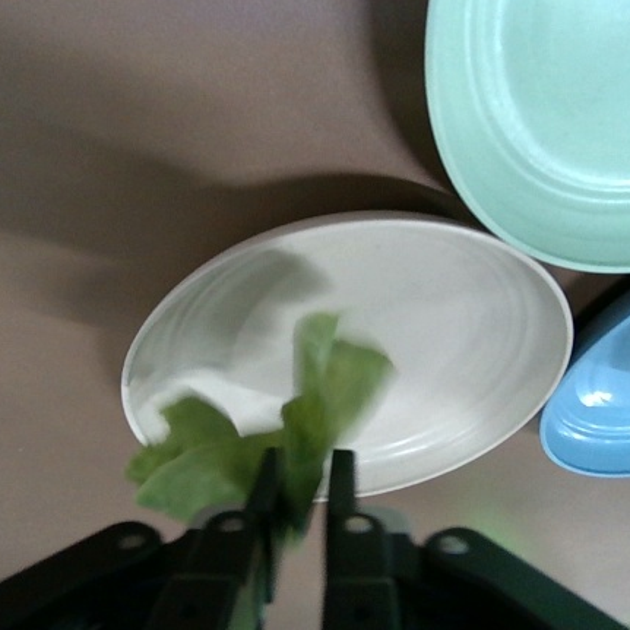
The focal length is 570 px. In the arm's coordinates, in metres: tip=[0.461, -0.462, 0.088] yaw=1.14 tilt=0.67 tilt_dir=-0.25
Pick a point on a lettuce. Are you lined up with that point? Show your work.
Lettuce: pixel (262, 440)
Going straight down, the gripper lands at: (286, 301)
Error right in the image ~ -0.012 m
Error up in the image ~ 0.008 m (as if seen from straight overhead; perspective puts the point's pixel below the landing spot)
Image right, in the arm's axes = (cos(yaw), sin(yaw)) = (cos(1.14), sin(1.14)) = (0.418, 0.909)
Image up, in the arm's axes = (-sin(yaw), cos(yaw)) = (-0.909, 0.418)
Move = error right * image right + error up * image up = -0.012 * (0.418, 0.909) + 0.008 * (-0.909, 0.418) = (-0.012, -0.008) m
Target = tip + move = (0.461, -0.462) + (-0.012, -0.008) = (0.449, -0.470) m
Length of the move = sqrt((-0.012)**2 + (-0.008)**2) = 0.014 m
Lined up (within 0.02 m)? 0.014 < 0.02, so yes
